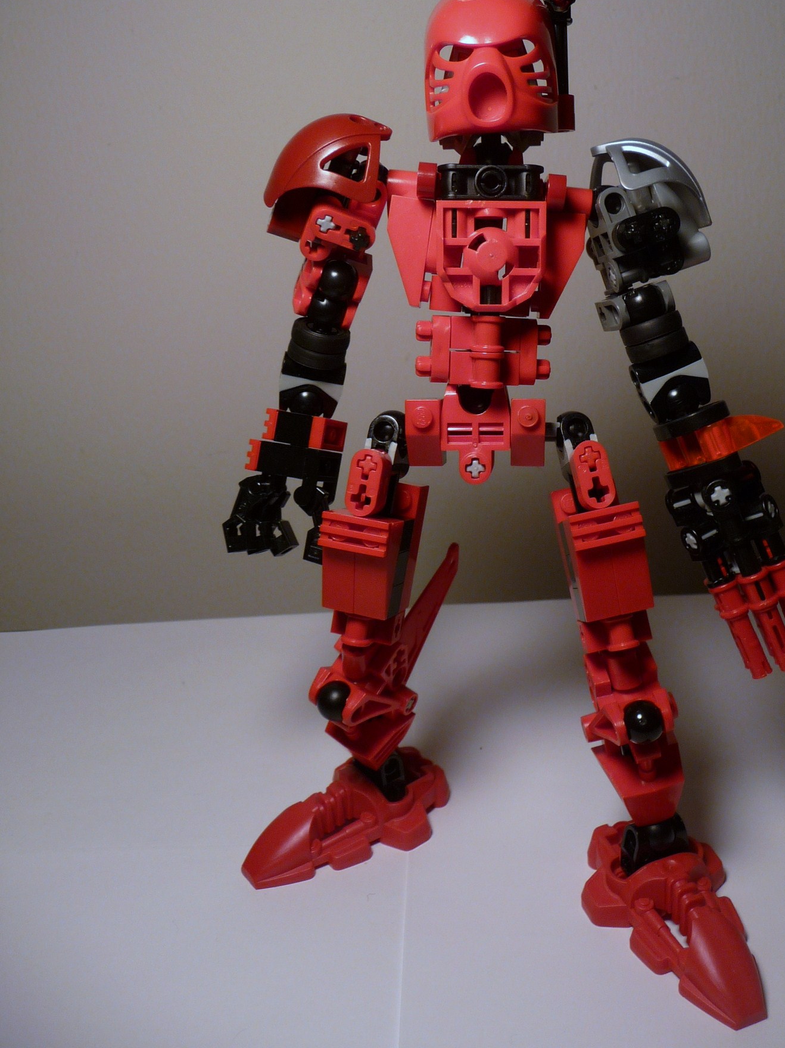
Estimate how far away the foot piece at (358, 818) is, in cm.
26.5
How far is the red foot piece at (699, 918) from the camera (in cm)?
22.6
